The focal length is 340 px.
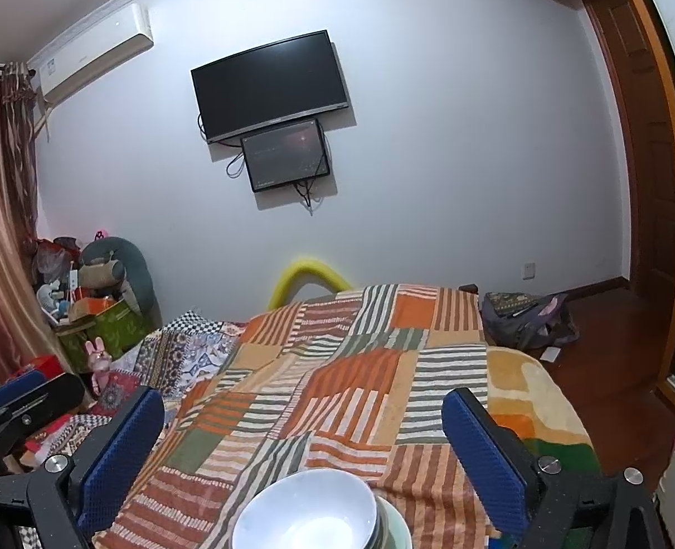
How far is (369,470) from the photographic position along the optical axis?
0.395m

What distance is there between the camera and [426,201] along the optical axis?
171.5cm

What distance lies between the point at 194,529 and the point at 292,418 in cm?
25.2

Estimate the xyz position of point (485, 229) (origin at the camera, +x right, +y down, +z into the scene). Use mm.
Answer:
(808, -251, 1752)

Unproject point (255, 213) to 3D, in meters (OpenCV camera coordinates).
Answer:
(-0.421, -0.322, 1.743)

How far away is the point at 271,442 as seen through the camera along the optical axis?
0.496 metres

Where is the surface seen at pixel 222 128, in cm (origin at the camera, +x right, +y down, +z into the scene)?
(-55.8, -74.2, 155.3)

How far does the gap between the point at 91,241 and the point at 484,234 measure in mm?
2342

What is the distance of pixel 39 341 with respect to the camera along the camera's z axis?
1.304 metres

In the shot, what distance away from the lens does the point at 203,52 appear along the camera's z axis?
1499 millimetres

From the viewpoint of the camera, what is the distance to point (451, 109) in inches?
62.19

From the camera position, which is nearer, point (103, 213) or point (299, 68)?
point (299, 68)

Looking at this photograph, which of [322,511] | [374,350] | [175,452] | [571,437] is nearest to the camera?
[322,511]

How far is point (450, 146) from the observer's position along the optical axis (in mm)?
1635

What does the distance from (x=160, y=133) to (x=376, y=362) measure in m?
1.731

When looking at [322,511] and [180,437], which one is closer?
[322,511]

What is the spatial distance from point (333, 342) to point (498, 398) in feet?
1.567

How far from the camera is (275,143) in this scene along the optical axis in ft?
5.148

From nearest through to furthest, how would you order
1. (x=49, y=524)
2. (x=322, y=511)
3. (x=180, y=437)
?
(x=49, y=524) → (x=322, y=511) → (x=180, y=437)

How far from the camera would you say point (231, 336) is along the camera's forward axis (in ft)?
3.773

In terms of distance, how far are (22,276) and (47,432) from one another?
117.2 centimetres

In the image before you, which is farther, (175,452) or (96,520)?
(175,452)

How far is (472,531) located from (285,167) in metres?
1.597
